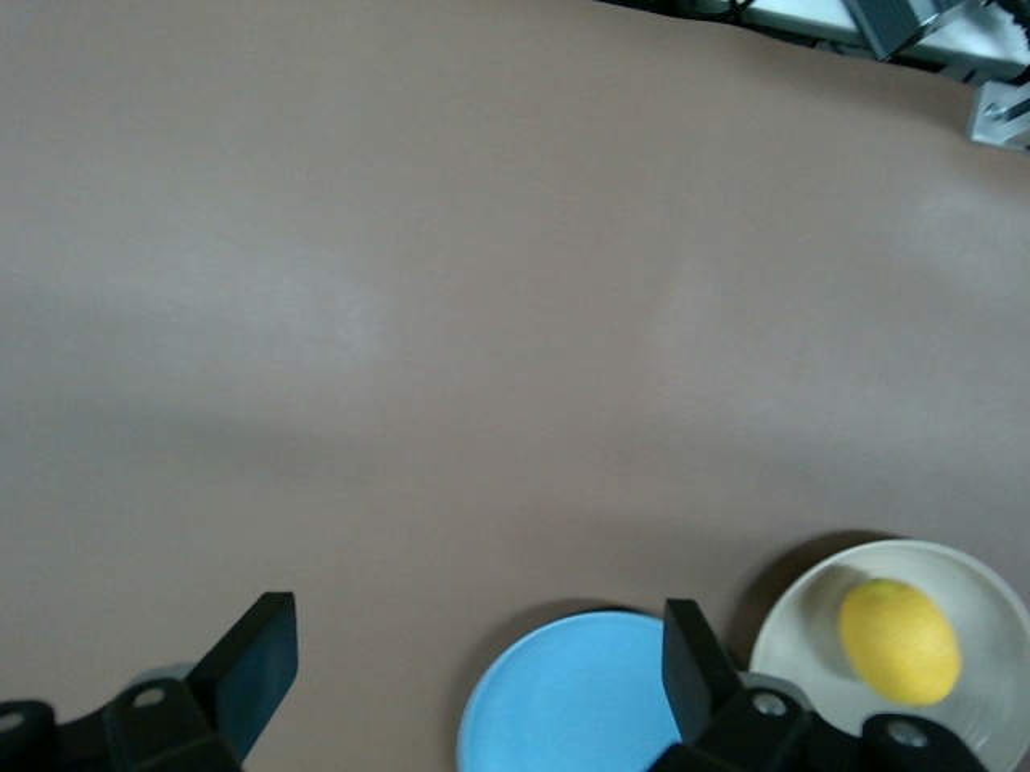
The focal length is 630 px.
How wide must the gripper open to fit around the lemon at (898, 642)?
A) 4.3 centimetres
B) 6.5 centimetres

B

